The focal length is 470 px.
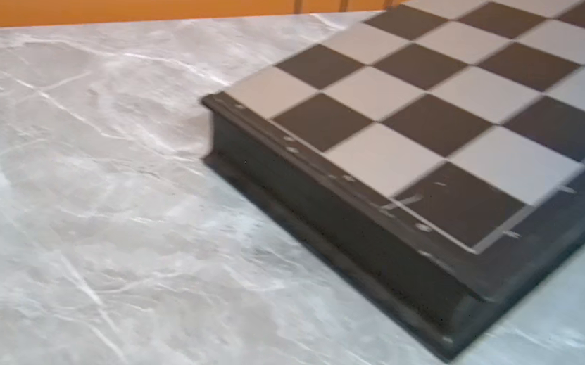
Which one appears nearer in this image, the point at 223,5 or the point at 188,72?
the point at 188,72

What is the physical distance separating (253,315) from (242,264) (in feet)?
0.089

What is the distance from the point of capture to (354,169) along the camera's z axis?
22.0 cm

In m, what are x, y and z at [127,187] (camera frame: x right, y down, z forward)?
(-0.093, 0.002, 0.253)

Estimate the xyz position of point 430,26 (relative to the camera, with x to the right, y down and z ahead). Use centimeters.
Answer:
(7.3, -8.2, 32.1)

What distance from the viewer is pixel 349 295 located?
8.54 inches

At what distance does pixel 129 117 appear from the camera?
0.303m

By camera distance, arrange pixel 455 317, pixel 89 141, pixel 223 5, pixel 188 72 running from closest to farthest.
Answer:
pixel 455 317, pixel 89 141, pixel 188 72, pixel 223 5

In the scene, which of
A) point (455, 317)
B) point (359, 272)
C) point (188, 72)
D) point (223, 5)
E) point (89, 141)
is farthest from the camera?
point (223, 5)

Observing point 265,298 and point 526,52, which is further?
point 526,52

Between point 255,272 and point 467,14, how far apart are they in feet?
0.673

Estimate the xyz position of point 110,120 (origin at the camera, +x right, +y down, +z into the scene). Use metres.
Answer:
(-0.120, -0.039, 0.300)

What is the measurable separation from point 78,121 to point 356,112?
0.570ft

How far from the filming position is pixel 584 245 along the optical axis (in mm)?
255

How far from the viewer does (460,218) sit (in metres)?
0.203

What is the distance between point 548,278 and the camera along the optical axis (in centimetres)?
23.7

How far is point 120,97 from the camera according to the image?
0.320 meters

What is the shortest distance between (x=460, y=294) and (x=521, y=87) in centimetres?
12.5

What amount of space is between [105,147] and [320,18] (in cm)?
21.7

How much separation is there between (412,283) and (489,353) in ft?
0.125

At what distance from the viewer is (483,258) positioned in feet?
0.618

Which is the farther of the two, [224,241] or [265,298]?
[224,241]

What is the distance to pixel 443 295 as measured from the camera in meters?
0.194
